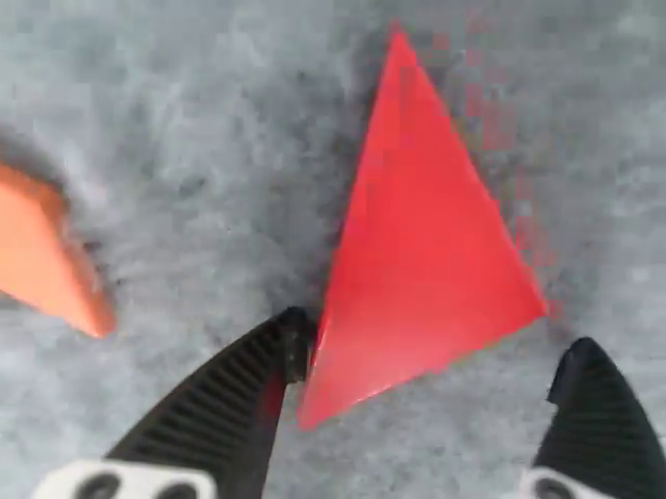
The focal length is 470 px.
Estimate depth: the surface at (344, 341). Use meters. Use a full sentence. The range from the camera to the surface at (344, 341) is 0.113 meters.
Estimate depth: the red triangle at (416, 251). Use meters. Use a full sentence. The range from the camera to the red triangle at (416, 251) is 0.103 meters.
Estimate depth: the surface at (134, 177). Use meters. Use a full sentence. The range from the camera to the surface at (134, 177) is 0.102 meters.
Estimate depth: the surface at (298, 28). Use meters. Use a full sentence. The range from the camera to the surface at (298, 28) is 0.088 meters.
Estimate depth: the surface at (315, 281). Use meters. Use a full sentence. The range from the camera to the surface at (315, 281) is 0.111 meters.
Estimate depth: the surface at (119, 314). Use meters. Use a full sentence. The range from the camera to the surface at (119, 314) is 0.117 meters.
